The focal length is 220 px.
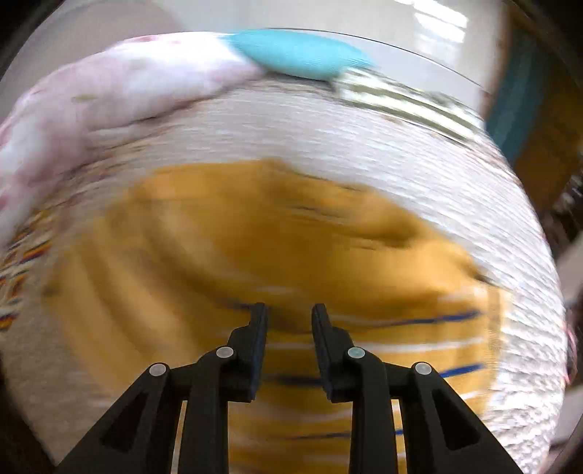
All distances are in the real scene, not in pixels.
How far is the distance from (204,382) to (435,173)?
0.381m

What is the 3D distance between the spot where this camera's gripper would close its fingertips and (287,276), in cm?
2.9

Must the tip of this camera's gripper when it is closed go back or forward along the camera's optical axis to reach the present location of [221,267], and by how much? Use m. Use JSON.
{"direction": "forward", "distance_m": 0.026}

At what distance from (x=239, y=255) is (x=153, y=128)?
17.13 inches

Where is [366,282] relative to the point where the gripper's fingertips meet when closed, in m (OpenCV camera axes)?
(0.051, -0.015, 0.015)

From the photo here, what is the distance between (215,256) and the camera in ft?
0.526

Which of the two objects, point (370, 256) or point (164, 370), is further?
point (370, 256)

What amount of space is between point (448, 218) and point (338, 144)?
0.630 ft

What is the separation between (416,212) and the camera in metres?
0.217

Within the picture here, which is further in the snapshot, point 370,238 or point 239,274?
point 370,238

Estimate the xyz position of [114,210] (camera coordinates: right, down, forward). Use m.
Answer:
(-0.195, -0.045, 0.193)

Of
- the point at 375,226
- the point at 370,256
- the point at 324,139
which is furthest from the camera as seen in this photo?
the point at 324,139

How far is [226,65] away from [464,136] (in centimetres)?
65.8

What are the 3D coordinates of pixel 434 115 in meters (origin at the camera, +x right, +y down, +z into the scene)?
(0.367, -0.337, 0.396)

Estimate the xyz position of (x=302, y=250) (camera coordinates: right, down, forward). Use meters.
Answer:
(0.011, 0.000, 0.164)

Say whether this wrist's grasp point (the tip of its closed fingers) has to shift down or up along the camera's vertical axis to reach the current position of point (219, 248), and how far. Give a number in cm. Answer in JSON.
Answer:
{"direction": "up", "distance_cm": 3.8}

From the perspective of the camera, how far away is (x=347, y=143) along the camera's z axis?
1.027 ft

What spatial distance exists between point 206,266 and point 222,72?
568 millimetres

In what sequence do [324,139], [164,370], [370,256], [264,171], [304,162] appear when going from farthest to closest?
1. [324,139]
2. [304,162]
3. [264,171]
4. [370,256]
5. [164,370]

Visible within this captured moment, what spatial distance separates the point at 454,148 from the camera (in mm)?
363

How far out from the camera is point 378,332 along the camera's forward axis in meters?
0.125

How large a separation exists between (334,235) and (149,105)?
19.51 inches

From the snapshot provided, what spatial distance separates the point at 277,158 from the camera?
259 millimetres

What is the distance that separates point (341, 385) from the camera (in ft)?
0.209

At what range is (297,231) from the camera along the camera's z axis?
0.178m

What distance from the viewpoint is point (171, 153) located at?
0.944ft

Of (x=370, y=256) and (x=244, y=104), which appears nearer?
(x=370, y=256)
